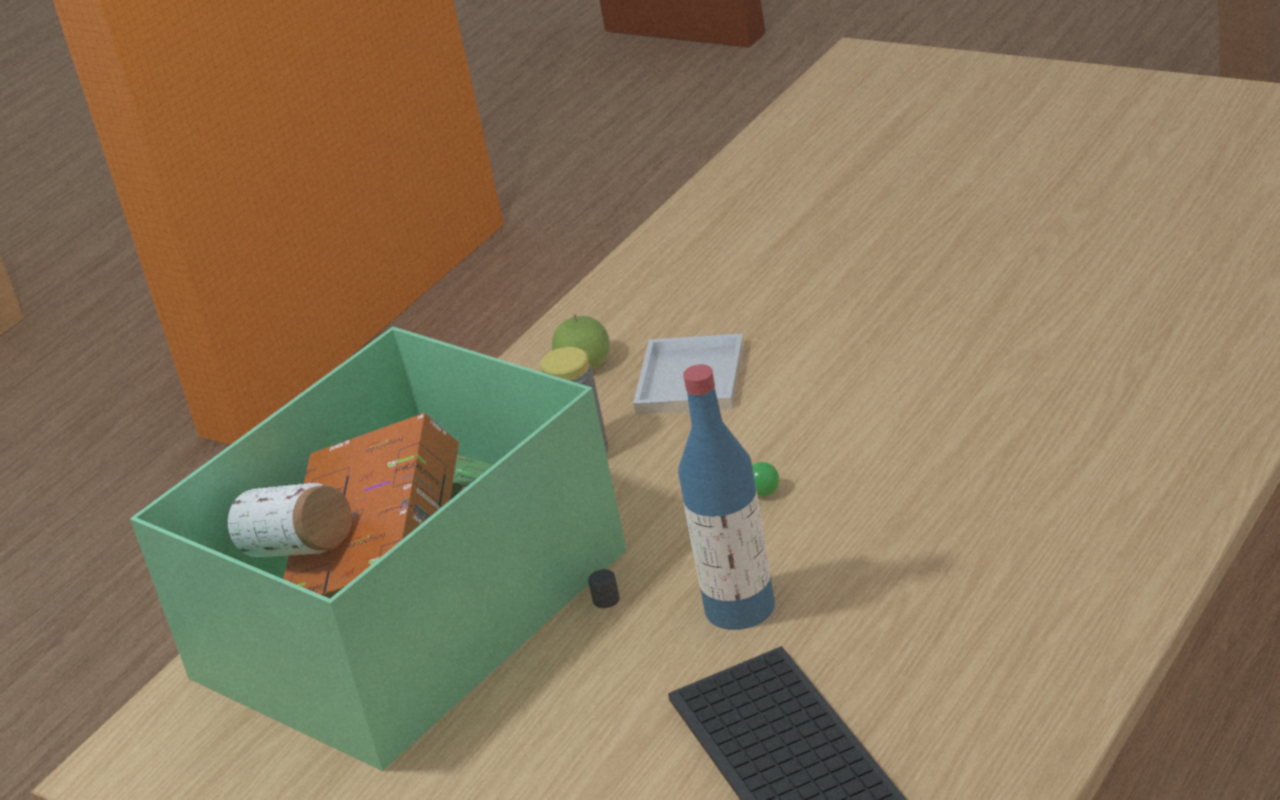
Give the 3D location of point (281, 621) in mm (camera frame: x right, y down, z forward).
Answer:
(-356, 220, 2185)

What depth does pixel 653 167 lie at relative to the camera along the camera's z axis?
459.0cm

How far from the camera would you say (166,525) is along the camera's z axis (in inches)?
91.06

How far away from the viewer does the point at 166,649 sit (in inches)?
137.50

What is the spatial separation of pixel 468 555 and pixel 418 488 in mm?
100

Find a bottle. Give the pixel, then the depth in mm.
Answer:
(723,513), 2229 mm

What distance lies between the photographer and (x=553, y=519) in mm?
2342

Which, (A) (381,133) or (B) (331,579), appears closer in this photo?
(B) (331,579)

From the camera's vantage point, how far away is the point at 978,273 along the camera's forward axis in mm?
2824

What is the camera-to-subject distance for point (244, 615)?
222.9cm

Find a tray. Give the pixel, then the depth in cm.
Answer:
[671, 363], 276.0 cm

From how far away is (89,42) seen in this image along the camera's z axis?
3.54 meters

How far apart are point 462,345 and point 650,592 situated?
1.79m

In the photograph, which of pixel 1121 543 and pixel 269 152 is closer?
pixel 1121 543

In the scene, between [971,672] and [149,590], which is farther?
[149,590]

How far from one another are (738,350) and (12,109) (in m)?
3.21

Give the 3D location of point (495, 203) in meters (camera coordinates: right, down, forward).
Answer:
(-0.292, -0.397, 4.445)

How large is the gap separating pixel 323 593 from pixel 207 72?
1.66m

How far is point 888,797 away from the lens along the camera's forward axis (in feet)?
6.72
